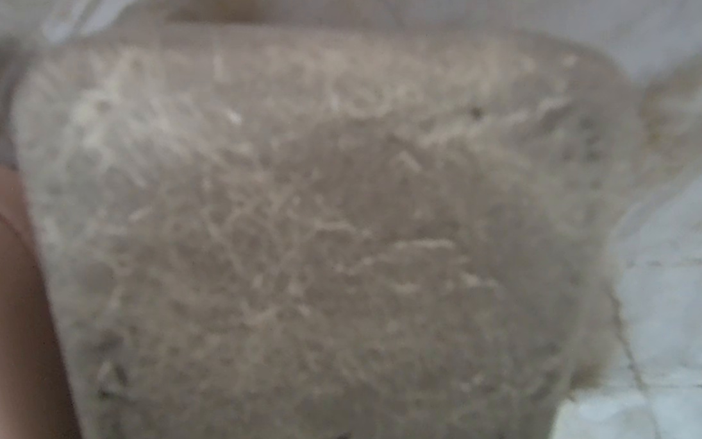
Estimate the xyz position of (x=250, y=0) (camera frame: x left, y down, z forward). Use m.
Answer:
(0.016, -0.032, 0.068)

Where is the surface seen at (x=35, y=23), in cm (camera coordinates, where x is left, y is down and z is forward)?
(4.9, -2.8, 6.4)

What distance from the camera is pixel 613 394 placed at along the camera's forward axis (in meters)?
0.11

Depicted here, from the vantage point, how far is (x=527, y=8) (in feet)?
0.25

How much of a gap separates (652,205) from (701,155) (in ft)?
0.04

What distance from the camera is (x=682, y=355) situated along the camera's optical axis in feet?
0.36

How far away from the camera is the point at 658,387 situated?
0.11 metres

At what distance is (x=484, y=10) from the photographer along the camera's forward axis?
7.4 centimetres

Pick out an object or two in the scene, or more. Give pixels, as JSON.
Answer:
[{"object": "grey glasses case", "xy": [317, 269]}]

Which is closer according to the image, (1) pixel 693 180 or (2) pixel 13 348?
(2) pixel 13 348

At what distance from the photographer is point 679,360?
0.364 ft

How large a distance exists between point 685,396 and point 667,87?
77 millimetres

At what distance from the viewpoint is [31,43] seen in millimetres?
65

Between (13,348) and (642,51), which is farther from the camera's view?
(642,51)

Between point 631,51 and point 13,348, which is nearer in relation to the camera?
point 13,348

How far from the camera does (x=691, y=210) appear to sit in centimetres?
9.5

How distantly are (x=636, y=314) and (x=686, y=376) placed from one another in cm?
2.6
